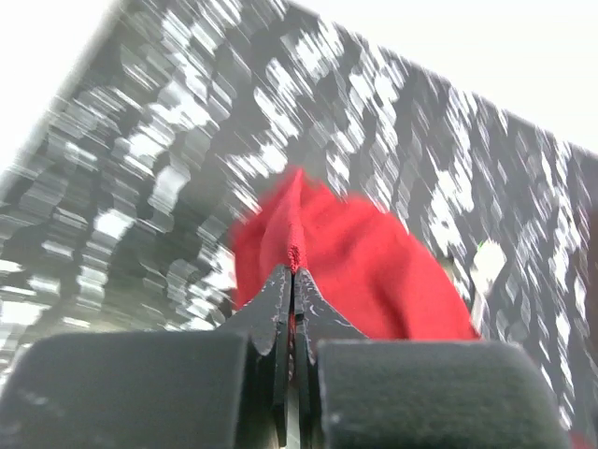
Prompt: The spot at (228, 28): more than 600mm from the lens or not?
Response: no

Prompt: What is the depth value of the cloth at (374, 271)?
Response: The camera is 432mm from the cloth at (374, 271).

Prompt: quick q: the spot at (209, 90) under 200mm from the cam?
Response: no

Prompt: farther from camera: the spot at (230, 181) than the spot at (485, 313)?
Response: no

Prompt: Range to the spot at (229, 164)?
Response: The depth is 417mm.

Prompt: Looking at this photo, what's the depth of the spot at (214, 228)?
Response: Maybe 391mm.

